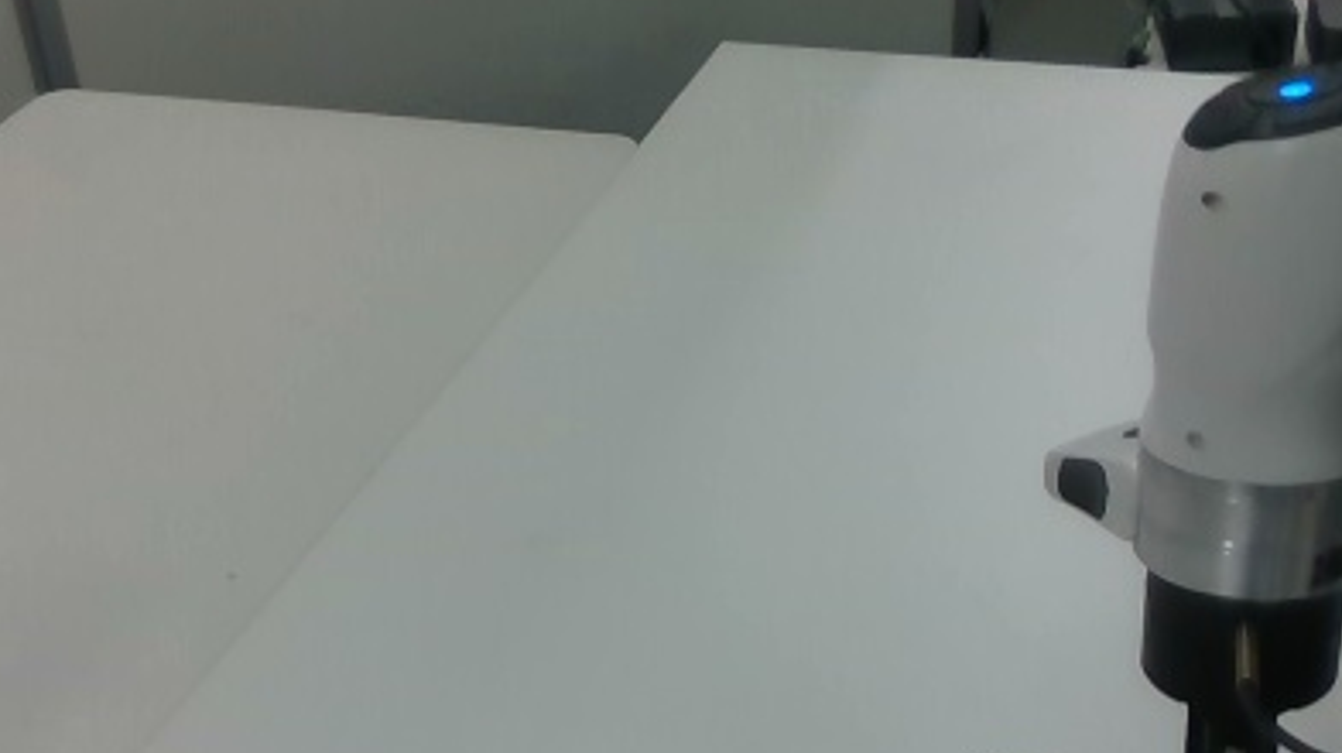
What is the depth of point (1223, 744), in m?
0.807
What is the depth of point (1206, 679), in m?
0.798
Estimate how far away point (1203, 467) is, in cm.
75.5
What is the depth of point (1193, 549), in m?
0.771
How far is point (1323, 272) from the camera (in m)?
0.707
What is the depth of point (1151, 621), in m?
0.816
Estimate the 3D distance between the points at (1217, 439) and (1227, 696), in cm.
10.8
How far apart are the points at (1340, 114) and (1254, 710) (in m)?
0.227
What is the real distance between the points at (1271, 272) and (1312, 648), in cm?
15.7
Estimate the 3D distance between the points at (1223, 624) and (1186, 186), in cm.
16.7
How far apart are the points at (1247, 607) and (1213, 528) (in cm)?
6.3
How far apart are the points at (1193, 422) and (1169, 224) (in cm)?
7.2
